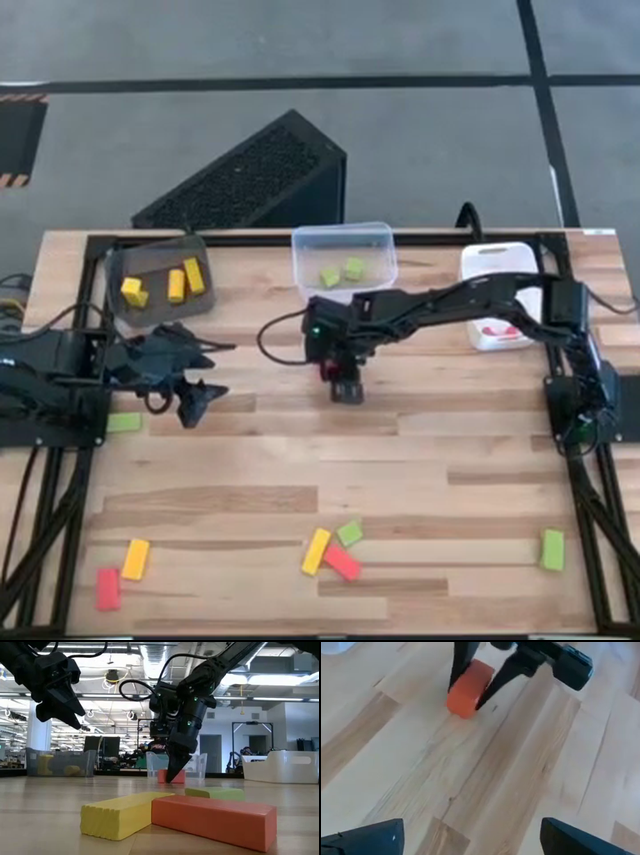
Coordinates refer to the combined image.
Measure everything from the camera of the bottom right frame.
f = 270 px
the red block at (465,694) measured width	3 centimeters
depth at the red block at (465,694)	28 centimeters
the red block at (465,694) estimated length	6 centimeters
